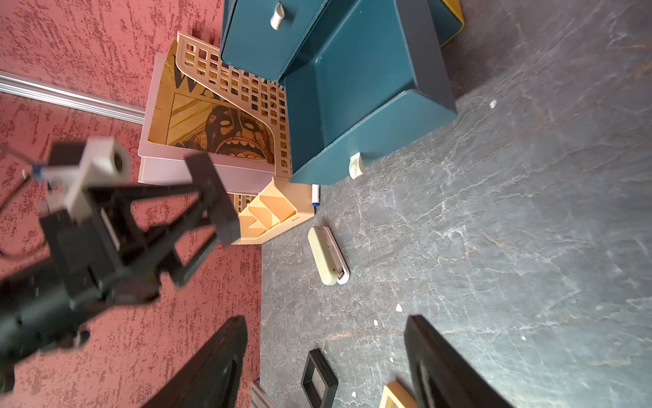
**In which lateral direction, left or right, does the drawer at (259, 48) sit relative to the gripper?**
left

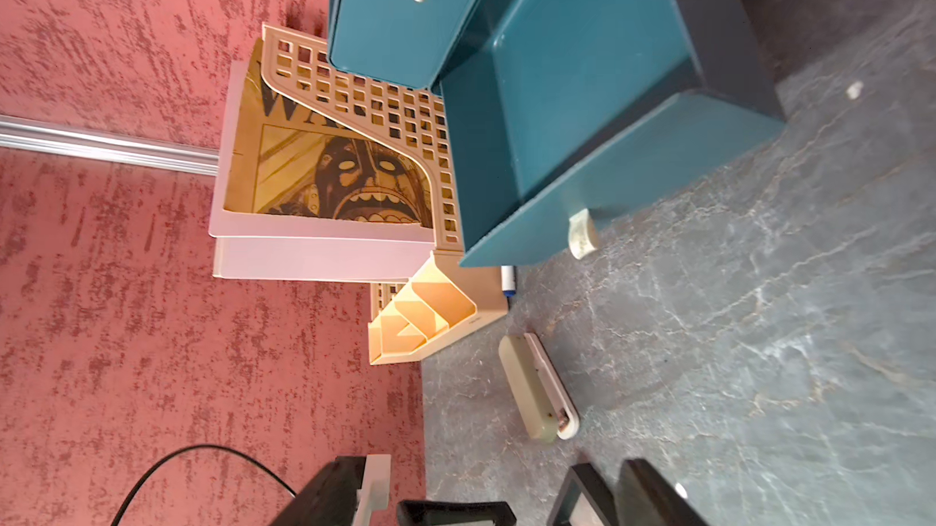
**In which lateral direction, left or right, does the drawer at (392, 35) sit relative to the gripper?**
left

